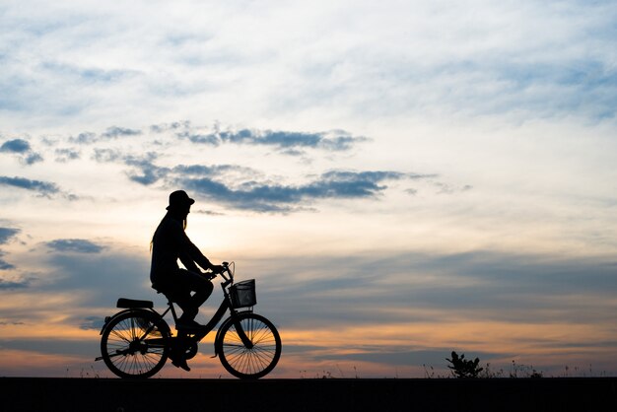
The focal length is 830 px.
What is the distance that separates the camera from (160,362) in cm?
1205

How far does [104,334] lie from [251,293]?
7.31 ft

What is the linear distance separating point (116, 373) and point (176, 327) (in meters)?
1.07

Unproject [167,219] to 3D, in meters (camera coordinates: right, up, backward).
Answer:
(-2.07, -0.19, -12.09)

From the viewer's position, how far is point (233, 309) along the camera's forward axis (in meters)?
12.6

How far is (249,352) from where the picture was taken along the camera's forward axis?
12.5 metres

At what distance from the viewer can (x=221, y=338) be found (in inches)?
488

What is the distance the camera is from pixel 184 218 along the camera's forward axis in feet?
40.0

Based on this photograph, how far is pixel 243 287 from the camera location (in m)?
12.4

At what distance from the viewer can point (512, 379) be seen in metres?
10.8

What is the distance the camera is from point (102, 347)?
12.0 m

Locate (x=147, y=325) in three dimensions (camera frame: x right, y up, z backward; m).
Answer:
(-2.38, -1.77, -12.20)

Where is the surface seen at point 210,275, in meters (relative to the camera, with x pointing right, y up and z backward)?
(-1.46, -1.04, -12.31)

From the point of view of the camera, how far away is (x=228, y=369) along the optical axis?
12.3 metres
